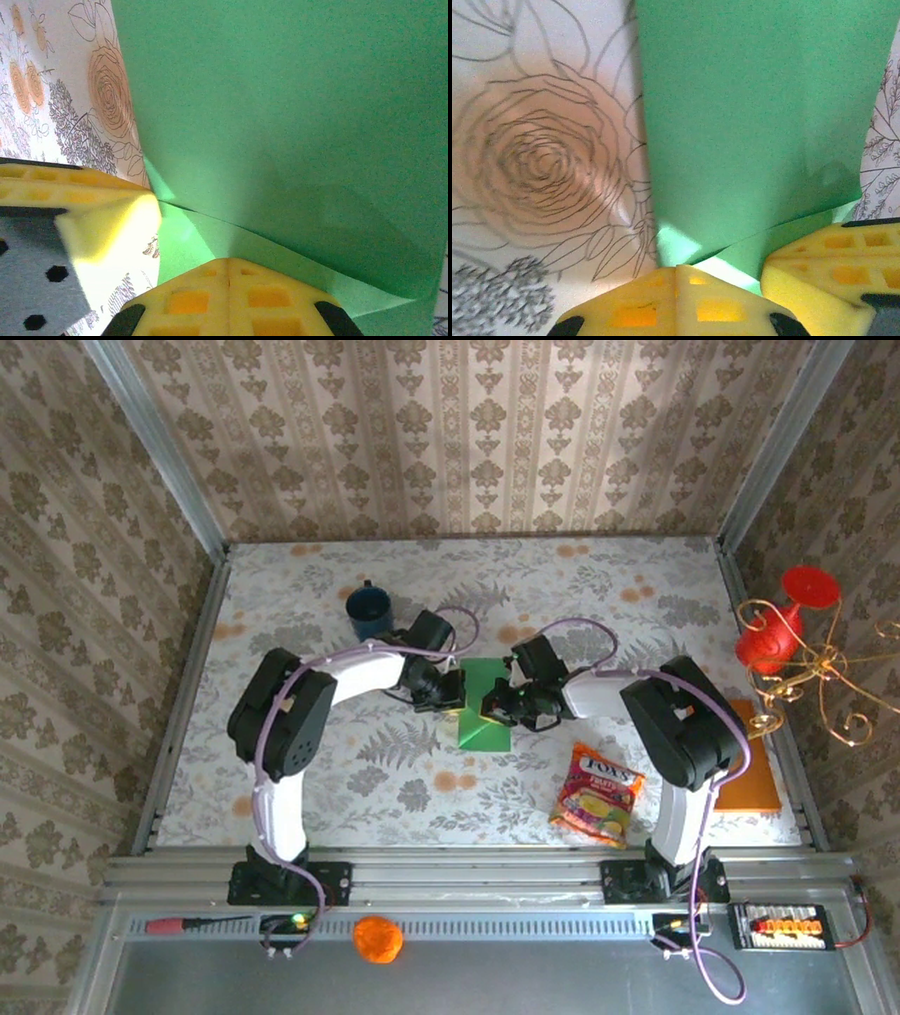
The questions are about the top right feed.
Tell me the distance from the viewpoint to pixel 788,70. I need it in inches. ~3.7 in
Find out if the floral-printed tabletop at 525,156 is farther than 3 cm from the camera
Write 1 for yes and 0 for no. 1
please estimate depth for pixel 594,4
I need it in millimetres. ~64 mm
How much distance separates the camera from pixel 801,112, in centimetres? ~10.2 cm
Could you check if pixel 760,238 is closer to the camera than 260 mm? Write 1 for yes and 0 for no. 1
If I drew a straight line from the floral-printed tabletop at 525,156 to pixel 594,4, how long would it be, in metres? ~0.037 m
